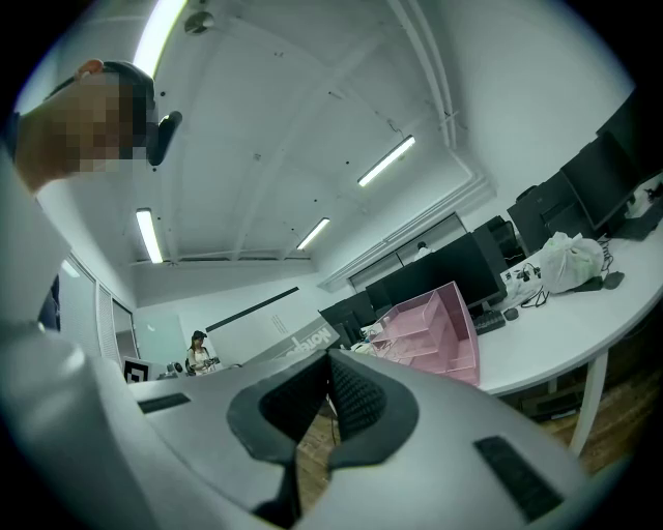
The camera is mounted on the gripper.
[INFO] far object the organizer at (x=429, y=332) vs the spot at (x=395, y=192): spot at (x=395, y=192)
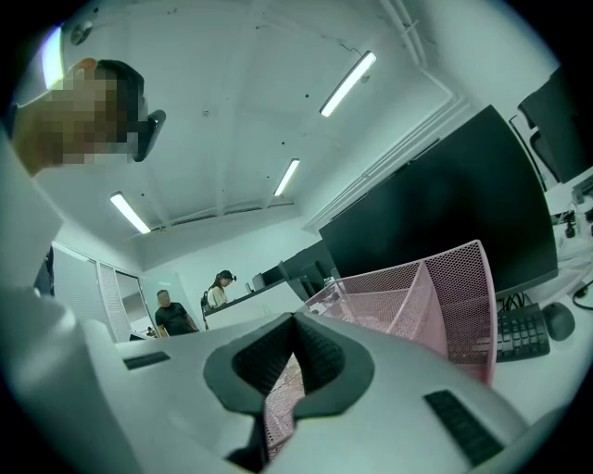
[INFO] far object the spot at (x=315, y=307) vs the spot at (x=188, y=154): spot at (x=188, y=154)
